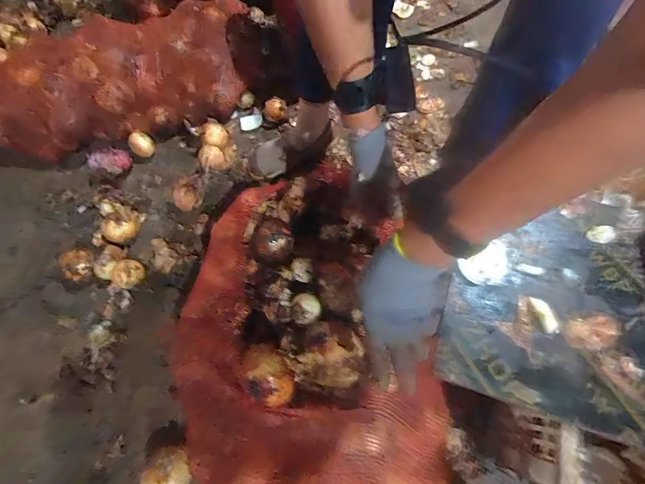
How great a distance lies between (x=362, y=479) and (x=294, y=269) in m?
0.34

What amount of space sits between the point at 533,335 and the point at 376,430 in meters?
0.24

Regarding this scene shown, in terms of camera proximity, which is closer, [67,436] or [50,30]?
[67,436]

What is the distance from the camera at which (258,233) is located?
659mm

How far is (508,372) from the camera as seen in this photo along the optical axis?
0.39 meters

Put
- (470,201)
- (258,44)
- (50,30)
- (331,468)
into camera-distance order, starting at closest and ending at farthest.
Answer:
1. (470,201)
2. (331,468)
3. (258,44)
4. (50,30)

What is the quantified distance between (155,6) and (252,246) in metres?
0.88

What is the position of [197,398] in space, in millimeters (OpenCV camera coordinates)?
(-194, 244, 513)

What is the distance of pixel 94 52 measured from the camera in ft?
2.62

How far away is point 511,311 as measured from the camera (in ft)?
1.38

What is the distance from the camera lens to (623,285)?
425 mm

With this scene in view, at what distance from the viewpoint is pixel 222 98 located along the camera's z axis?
0.90 metres

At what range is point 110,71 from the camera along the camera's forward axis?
0.80 meters

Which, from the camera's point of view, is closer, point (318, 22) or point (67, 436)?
point (318, 22)

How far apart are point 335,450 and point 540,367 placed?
0.927 feet

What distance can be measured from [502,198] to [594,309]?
0.950 feet

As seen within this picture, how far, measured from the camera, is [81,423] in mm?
658

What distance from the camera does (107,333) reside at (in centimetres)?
71.2

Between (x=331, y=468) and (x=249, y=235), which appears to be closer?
(x=331, y=468)

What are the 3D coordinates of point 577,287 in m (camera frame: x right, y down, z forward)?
(0.328, 0.058, 0.424)

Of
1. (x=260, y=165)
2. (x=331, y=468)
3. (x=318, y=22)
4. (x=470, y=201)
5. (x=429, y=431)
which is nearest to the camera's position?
(x=470, y=201)

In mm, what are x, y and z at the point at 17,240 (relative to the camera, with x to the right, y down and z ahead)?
(-923, -3, 997)

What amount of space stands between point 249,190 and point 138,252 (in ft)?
1.08
